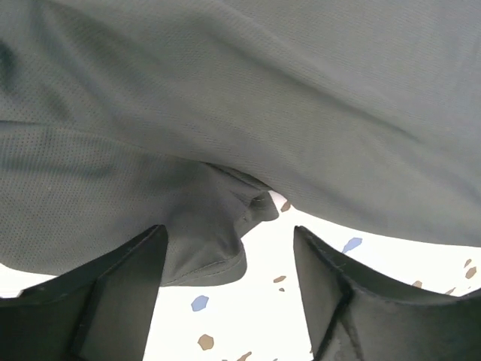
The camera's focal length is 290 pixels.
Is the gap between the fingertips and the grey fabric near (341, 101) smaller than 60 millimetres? nope
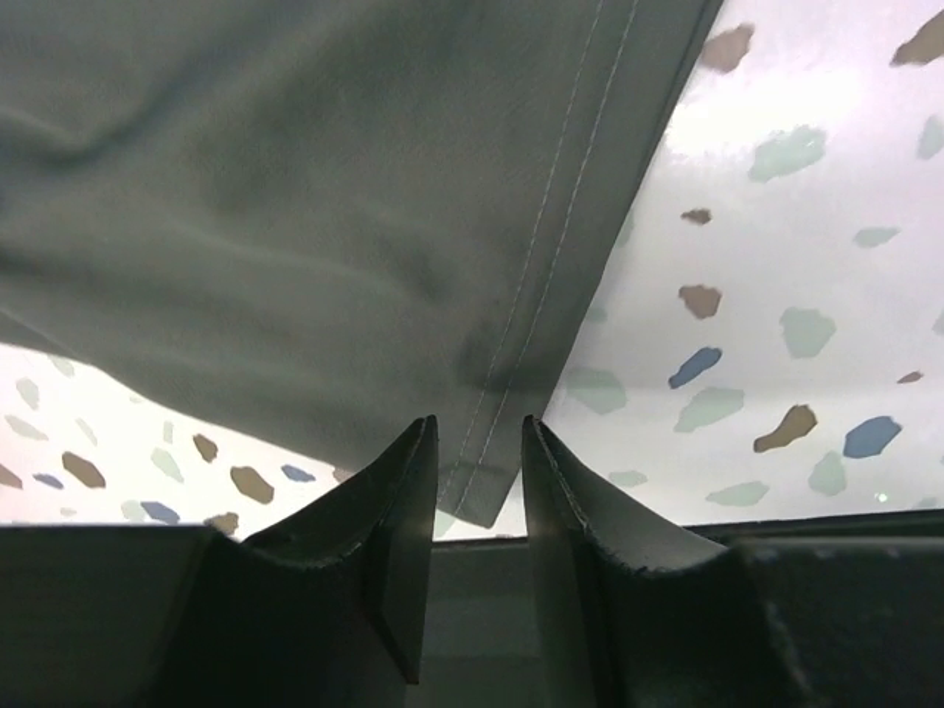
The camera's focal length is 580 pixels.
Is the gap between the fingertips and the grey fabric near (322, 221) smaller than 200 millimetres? yep
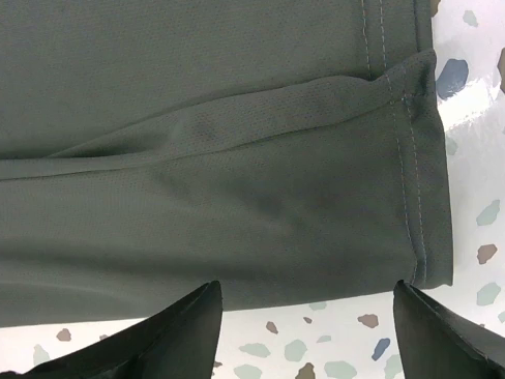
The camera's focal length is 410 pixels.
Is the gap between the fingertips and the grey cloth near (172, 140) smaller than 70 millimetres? nope
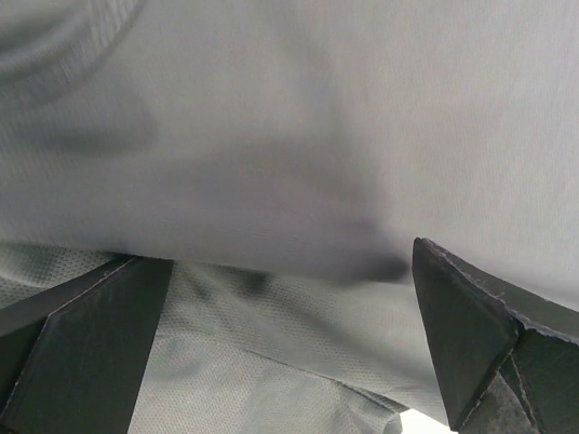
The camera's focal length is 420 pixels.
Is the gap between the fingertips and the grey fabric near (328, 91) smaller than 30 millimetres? nope
